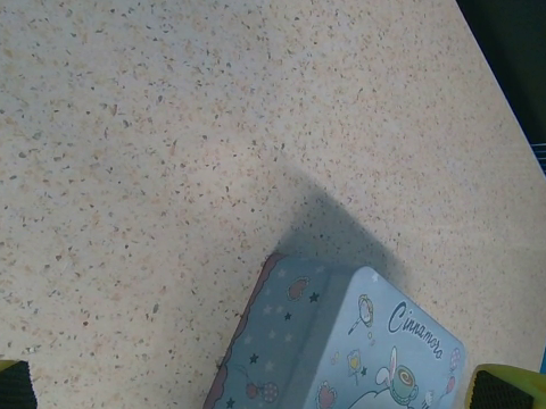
Q: does the camera sit more than 30 cm from point <370, 50>
A: yes
Q: What depth would a depth sensor at the camera report for point <11, 224>, in cm?
A: 19.8
Q: At what distance from the camera does point <211, 10> appear, in cm?
A: 27.1
Q: Find the real distance, not the image one, between point <414, 306> and point <211, 10>. [cm]
A: 23.0
Q: Where along the depth axis is point <413, 281>, counting from the camera, in cm?
A: 44.8
Q: How far back from the lens is point <414, 306>, in cm?
A: 30.1
